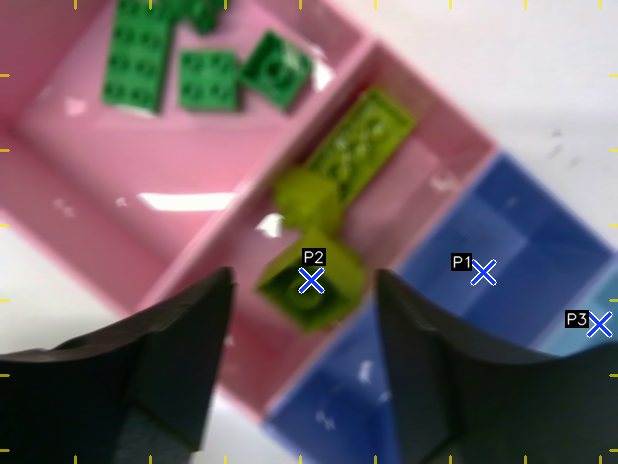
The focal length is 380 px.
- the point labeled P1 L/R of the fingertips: right
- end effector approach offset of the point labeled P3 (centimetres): 2.8
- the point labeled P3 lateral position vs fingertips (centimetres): right 18.6
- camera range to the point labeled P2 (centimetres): 19.7
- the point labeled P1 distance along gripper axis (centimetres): 5.2
